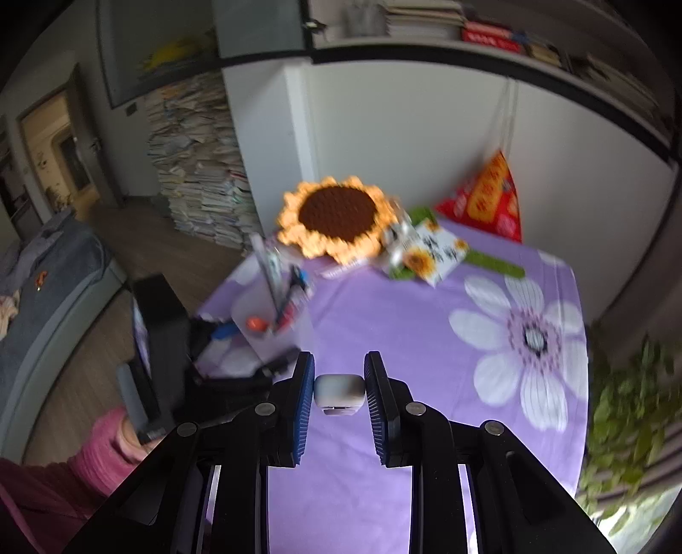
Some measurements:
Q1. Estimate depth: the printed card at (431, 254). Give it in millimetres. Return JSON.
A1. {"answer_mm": 377}

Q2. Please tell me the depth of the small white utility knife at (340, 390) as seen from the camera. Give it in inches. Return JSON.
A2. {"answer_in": 4.5}

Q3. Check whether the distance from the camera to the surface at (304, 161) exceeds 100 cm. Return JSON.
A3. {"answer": false}

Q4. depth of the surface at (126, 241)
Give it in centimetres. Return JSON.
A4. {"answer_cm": 159.3}

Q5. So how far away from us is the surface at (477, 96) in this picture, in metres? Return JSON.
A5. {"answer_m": 0.404}

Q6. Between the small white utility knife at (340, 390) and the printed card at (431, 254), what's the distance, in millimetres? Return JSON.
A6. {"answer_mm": 315}

